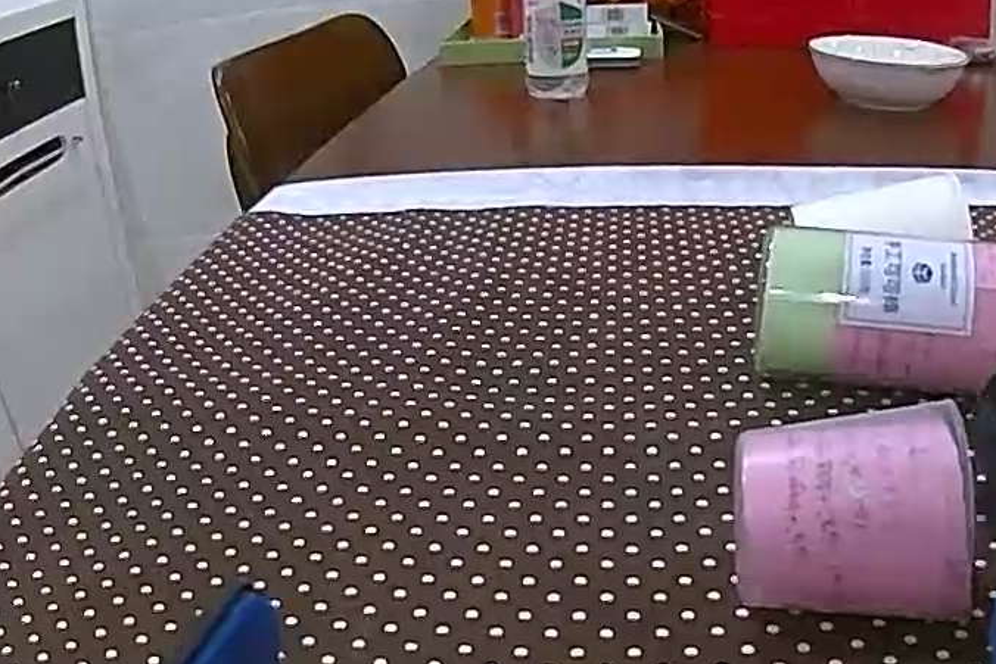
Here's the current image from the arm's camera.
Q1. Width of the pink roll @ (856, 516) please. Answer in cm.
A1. 6.8

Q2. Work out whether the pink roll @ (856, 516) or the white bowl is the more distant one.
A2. white bowl

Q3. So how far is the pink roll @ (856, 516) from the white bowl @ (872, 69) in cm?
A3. 69.7

